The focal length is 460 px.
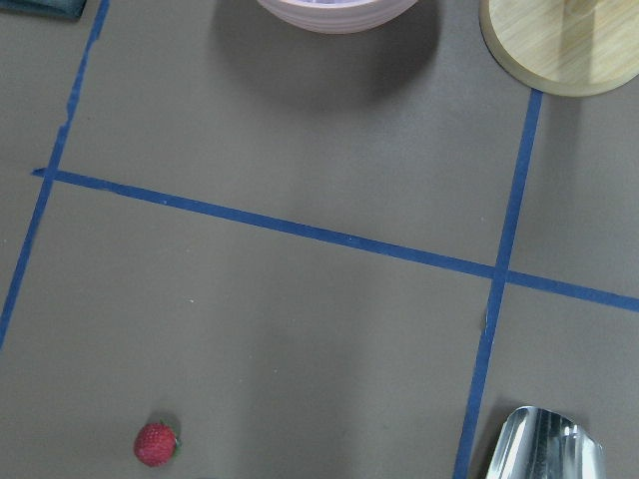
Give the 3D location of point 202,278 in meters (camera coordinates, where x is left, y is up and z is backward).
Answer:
(0.100, -0.035, -0.390)

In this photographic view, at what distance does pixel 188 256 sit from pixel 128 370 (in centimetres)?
10.7

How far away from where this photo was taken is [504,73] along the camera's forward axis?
0.39 metres

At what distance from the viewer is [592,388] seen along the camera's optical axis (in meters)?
0.35

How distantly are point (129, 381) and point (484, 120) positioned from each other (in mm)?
369

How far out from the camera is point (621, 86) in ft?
1.24

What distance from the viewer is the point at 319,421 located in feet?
1.21

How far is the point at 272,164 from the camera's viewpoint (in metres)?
0.40

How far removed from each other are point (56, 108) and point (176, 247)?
177mm

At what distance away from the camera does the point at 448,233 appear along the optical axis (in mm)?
377

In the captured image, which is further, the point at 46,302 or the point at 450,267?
the point at 46,302

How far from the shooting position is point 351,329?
1.227 feet

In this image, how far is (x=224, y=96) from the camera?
41.0 centimetres

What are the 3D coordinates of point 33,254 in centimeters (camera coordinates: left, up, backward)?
(25.4, -1.5, -40.7)

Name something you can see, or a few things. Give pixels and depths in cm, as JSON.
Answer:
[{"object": "strawberry", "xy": [157, 443], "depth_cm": 35.2}]

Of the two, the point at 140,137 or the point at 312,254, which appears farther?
the point at 140,137

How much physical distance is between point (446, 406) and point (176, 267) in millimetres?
248
